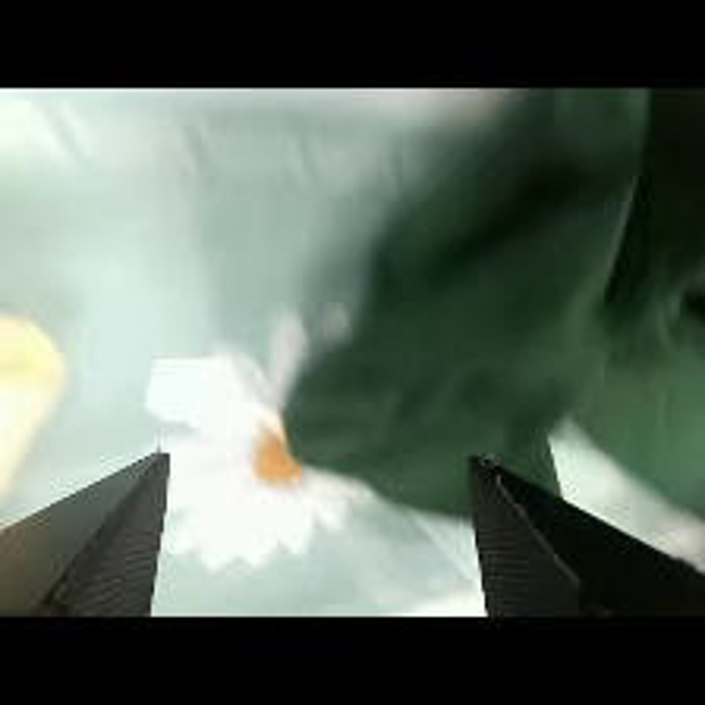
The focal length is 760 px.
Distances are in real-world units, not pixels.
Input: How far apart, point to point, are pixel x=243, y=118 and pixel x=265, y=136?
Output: 0.4 in
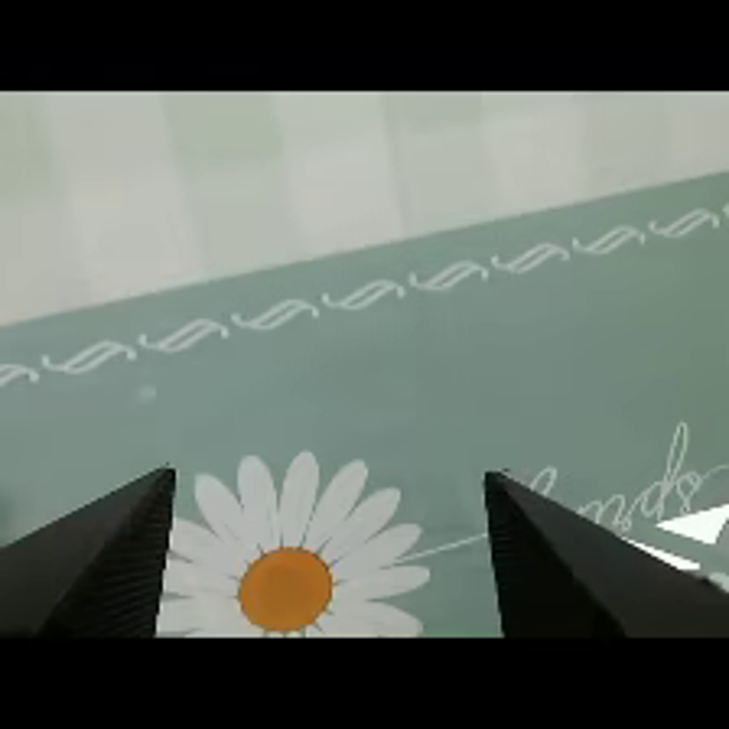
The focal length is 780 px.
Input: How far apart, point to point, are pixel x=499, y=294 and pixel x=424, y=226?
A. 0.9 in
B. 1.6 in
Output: B. 1.6 in
